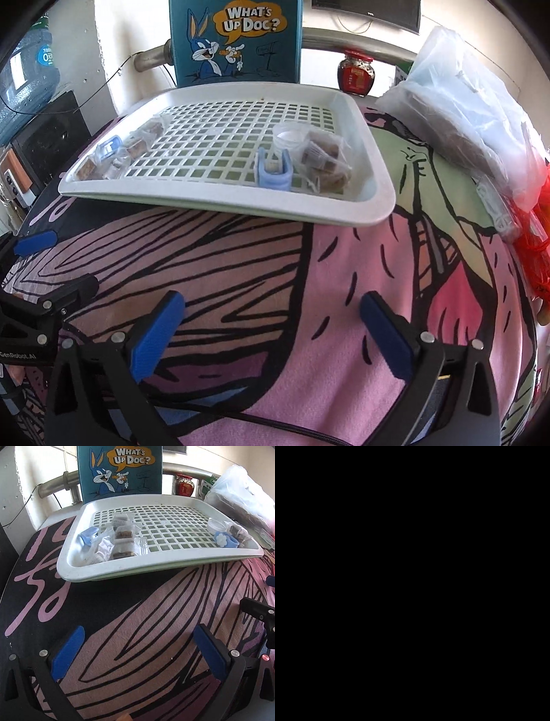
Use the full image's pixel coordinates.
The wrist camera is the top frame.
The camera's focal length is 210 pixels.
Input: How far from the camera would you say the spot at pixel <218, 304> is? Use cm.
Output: 11.1 cm
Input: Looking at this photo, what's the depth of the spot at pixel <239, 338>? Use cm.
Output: 10.0 cm
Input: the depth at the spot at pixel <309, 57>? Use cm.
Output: 38.0 cm
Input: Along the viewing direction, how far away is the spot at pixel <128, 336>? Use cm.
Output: 6.2 cm
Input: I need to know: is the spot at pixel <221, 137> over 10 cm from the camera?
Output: yep
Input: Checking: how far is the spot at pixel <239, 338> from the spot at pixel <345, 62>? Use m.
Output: 0.492 m
